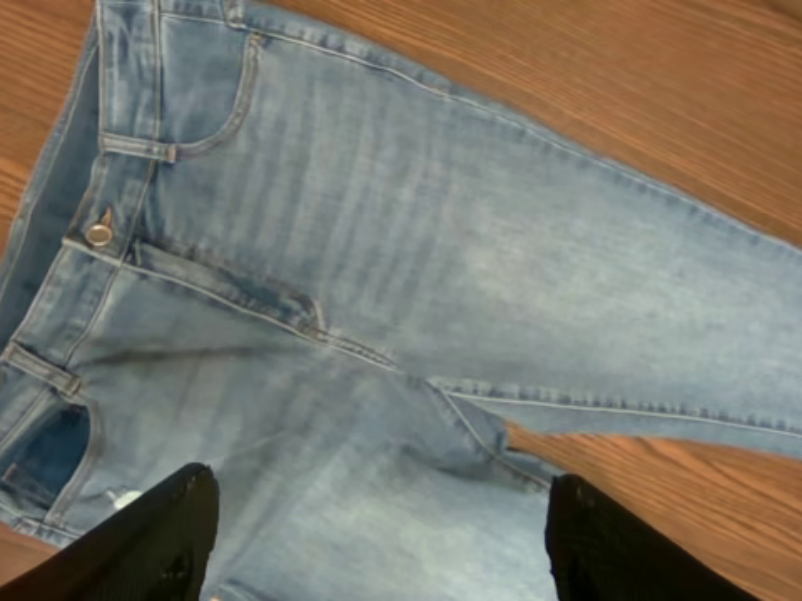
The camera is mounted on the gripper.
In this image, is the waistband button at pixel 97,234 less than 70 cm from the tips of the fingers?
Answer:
yes
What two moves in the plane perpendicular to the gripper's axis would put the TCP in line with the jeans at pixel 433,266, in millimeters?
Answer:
The sideways and vertical offset from the gripper's axis to the jeans at pixel 433,266 is 36 mm to the right and 87 mm down.
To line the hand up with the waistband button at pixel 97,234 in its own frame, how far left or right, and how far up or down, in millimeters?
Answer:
Go 206 mm to the left and 53 mm down.
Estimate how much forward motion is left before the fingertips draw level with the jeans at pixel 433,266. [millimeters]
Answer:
Around 319 mm forward.
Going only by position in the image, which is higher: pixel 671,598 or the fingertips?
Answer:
In the image, the fingertips appear higher than pixel 671,598.
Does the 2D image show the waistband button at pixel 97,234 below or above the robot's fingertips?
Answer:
The waistband button at pixel 97,234 appears above the robot's fingertips in the 2D image.
